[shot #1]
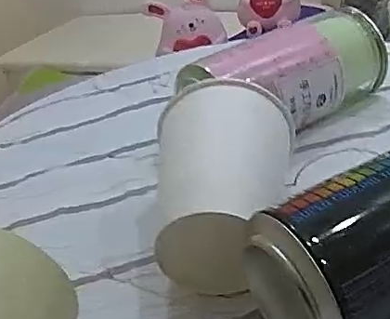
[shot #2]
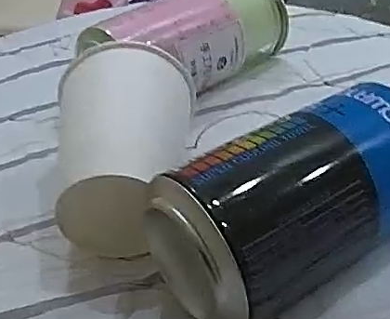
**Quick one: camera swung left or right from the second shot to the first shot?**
Left.

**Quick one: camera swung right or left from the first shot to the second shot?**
Right.

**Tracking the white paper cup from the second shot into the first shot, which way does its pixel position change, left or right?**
Right.

